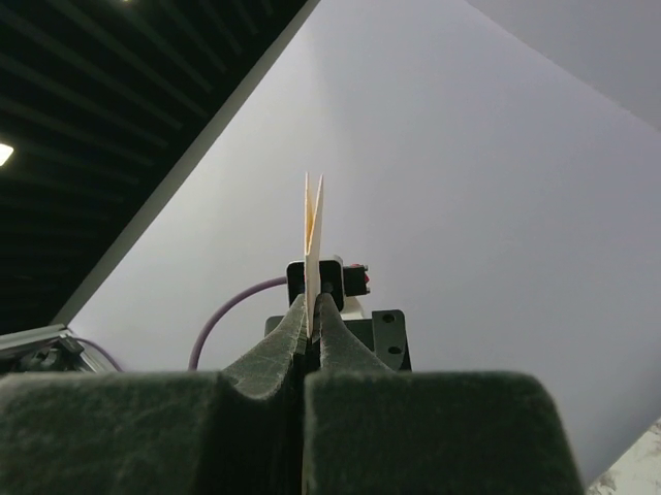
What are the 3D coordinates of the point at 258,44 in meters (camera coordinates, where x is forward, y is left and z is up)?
(2.618, 0.489, 1.341)

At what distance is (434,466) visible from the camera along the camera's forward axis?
1.15 inches

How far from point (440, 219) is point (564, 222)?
0.215 m

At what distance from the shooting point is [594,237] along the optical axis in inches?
27.66

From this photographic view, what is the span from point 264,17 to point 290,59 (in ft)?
6.642

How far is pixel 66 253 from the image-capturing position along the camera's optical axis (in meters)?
2.730

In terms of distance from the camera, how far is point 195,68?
2391mm

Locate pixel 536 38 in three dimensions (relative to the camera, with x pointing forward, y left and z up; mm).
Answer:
(718, -364, 381)

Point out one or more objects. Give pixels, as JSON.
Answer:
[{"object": "letter", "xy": [312, 221]}]

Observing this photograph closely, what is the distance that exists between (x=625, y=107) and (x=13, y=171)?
2548 mm

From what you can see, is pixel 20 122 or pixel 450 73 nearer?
pixel 450 73

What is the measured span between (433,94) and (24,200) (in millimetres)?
2389

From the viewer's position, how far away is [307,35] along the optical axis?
80.4 cm

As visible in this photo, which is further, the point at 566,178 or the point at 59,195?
the point at 59,195

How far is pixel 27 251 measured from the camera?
247.3cm

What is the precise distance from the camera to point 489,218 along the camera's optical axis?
0.735 m

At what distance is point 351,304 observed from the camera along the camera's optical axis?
310 mm

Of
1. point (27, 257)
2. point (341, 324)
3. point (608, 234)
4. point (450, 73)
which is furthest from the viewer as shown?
point (27, 257)
